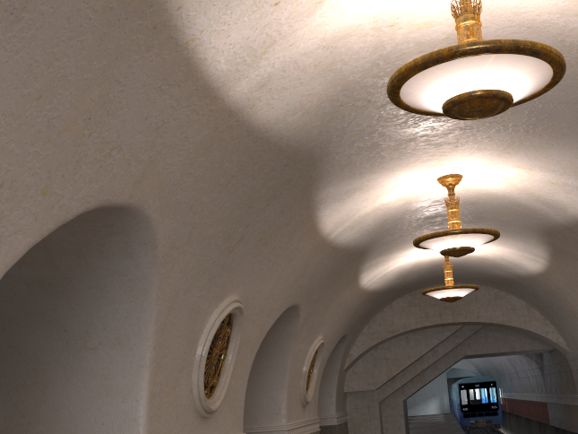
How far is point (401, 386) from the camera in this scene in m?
19.8

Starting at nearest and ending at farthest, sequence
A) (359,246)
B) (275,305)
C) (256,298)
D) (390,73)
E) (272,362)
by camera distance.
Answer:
(390,73)
(256,298)
(275,305)
(359,246)
(272,362)

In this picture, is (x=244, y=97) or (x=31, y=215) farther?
(x=244, y=97)

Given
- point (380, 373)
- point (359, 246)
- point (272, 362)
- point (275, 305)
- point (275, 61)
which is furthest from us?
point (380, 373)

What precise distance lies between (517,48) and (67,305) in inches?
155

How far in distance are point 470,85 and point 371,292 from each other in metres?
11.4

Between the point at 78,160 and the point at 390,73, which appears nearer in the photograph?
the point at 78,160

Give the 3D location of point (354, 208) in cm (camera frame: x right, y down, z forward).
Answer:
(77, -10, 936)

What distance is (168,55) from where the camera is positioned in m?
4.34

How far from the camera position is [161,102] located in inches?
183

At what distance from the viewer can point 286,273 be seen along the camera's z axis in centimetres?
942

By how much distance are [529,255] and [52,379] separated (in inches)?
356

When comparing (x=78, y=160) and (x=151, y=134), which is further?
(x=151, y=134)

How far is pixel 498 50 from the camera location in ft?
13.3

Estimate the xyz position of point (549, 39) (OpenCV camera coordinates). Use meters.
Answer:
(1.86, -1.27, 5.63)

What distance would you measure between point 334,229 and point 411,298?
938 centimetres

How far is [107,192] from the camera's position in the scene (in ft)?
15.6

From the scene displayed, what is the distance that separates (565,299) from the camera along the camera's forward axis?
14686mm

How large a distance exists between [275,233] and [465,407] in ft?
112

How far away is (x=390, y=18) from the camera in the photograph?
5223 millimetres

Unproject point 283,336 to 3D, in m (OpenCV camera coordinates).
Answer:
(-0.08, 1.79, 11.83)

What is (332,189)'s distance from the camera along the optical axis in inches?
324

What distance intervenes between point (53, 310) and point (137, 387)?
89 centimetres
